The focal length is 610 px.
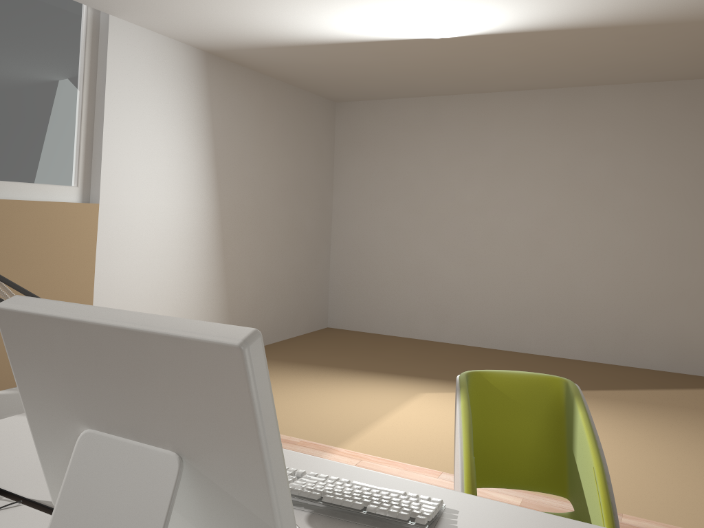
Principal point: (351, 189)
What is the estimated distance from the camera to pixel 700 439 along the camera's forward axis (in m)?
3.68

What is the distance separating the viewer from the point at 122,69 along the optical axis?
4328mm

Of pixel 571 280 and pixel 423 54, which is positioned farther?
pixel 571 280

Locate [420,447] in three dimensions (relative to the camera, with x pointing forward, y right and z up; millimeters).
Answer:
(3388, 383, -1445)

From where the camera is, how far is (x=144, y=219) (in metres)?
4.52

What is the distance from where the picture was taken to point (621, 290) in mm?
5632

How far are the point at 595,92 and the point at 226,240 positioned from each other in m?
3.76

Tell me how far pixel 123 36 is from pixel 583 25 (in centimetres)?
322

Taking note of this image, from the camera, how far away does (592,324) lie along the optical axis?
573cm

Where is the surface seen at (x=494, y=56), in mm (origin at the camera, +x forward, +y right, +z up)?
(4930, 1162, 1085)

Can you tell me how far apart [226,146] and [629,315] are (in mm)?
3990

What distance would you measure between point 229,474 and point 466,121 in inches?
232

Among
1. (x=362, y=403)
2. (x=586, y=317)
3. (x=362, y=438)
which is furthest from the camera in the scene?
(x=586, y=317)

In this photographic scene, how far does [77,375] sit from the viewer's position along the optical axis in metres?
0.85

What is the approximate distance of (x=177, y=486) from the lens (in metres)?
0.78

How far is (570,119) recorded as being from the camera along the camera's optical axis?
19.5ft

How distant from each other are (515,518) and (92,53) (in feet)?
13.2

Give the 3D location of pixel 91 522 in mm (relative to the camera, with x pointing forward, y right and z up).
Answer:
(814, -350, -448)

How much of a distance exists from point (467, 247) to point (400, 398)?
93.0 inches

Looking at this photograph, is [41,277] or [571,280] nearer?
[41,277]

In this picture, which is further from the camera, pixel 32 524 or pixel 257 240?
pixel 257 240

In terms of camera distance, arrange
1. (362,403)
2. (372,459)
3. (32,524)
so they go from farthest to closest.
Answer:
(362,403)
(372,459)
(32,524)

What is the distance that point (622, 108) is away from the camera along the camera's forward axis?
572cm
